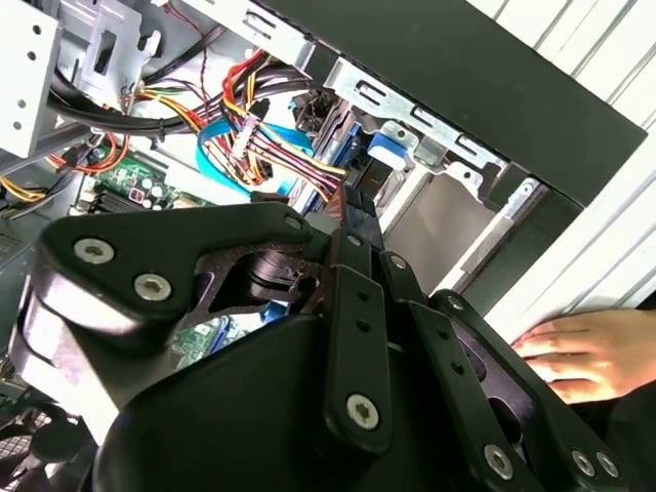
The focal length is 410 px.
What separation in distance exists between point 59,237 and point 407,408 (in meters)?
0.071

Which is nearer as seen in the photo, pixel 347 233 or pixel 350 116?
pixel 347 233

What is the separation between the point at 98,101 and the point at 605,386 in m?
0.485

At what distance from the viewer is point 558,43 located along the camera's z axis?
302 mm

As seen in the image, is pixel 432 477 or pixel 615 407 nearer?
pixel 432 477

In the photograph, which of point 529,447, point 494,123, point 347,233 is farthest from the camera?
point 494,123

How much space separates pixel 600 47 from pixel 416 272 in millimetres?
223

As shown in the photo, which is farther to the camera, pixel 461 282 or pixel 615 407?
pixel 615 407

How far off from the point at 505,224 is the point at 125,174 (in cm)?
28.8

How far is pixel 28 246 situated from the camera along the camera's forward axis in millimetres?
321

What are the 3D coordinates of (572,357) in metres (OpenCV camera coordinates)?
(0.234, 0.108, 0.383)

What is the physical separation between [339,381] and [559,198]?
0.479 ft

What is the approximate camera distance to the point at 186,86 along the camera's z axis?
0.962 feet

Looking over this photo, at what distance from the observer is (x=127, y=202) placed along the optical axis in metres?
0.330

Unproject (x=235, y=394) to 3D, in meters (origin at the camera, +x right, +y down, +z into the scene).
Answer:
(-0.015, 0.024, 0.065)

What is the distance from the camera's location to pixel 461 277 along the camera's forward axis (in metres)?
0.194

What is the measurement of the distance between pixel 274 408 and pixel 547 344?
15.83 inches

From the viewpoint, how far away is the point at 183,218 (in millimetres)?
91

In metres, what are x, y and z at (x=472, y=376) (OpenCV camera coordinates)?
(0.031, 0.028, 0.086)

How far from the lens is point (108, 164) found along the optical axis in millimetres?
302

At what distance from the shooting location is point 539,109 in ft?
0.503

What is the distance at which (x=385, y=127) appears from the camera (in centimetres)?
17.1

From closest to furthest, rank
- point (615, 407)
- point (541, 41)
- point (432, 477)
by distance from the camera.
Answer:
point (432, 477), point (541, 41), point (615, 407)
